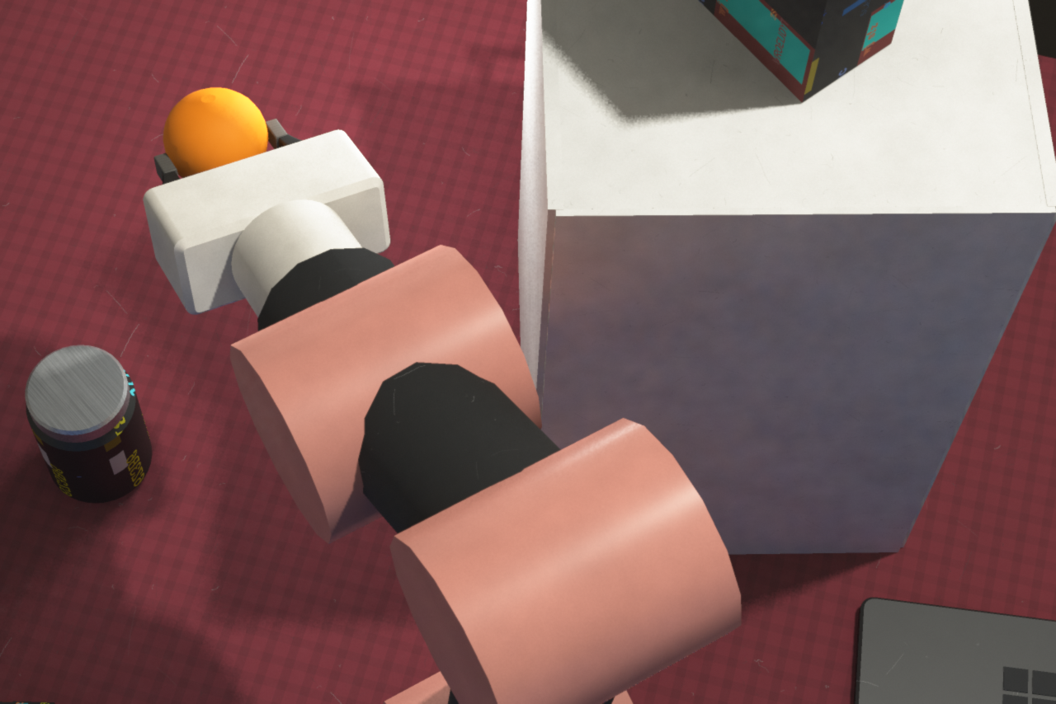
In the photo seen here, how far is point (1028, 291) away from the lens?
5.010 ft

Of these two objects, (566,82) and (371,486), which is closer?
(371,486)

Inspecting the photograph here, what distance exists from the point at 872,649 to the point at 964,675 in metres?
0.062

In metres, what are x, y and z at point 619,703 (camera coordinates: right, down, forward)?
(0.051, 0.195, 1.167)

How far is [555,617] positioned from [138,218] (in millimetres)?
755

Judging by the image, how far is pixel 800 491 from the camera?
4.380 feet

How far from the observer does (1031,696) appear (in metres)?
1.368

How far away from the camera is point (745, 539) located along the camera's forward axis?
140.1 cm

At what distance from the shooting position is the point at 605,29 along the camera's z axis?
3.582 feet

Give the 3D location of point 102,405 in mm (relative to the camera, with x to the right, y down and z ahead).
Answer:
(-272, 34, 1344)

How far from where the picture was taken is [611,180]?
41.25 inches

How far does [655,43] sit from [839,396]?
9.97 inches

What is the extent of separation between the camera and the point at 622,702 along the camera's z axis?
116.7 cm

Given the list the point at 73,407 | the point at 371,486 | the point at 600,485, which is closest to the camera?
the point at 600,485

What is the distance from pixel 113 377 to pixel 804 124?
1.691ft

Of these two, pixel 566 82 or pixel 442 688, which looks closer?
pixel 566 82

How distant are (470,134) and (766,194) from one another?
1.849 feet

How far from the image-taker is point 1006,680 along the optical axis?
4.501 ft

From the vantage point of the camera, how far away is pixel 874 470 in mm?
1309

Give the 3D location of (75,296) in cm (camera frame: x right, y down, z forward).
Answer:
(-32.3, -4.0, 150.5)

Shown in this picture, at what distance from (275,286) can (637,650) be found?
29.0 centimetres

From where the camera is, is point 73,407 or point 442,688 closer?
point 442,688

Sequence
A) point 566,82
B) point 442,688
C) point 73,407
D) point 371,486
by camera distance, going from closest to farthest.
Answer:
point 371,486 → point 566,82 → point 442,688 → point 73,407
